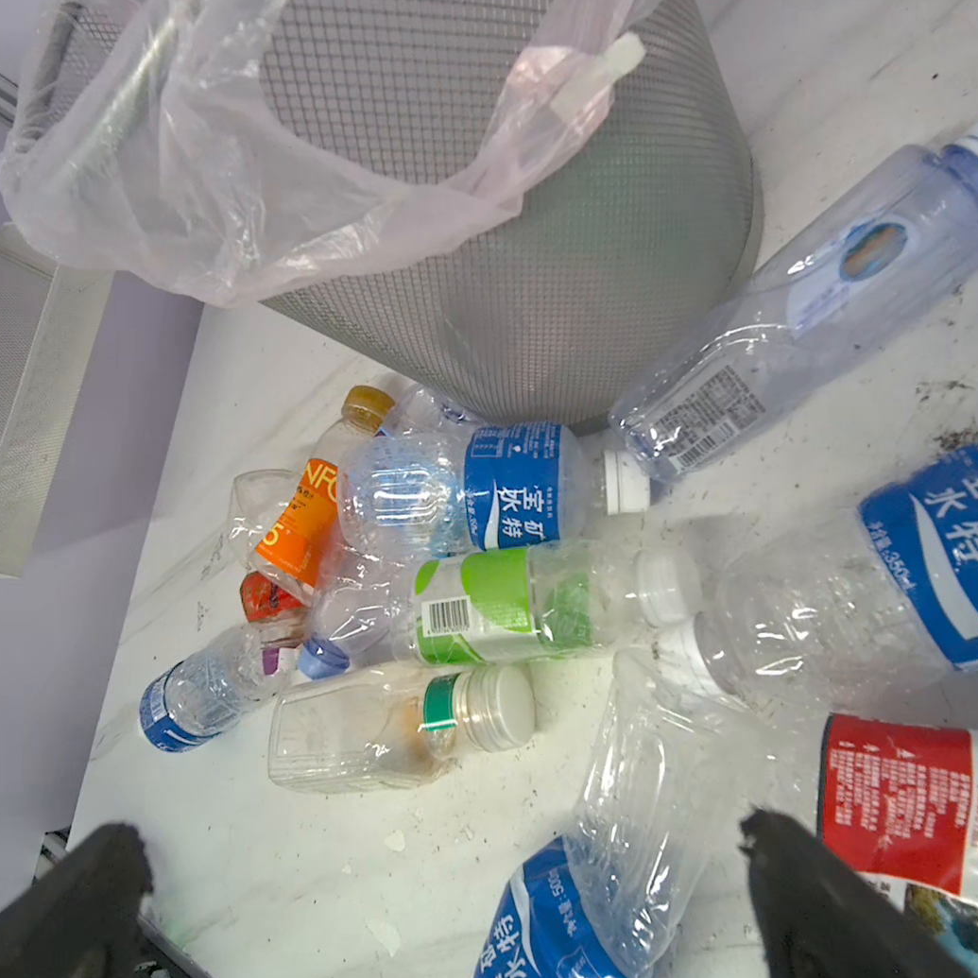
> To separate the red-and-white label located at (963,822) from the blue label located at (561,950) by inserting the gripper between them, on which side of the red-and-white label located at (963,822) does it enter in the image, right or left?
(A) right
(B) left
(B) left
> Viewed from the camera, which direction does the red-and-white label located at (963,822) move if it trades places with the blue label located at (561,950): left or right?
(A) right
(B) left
(B) left
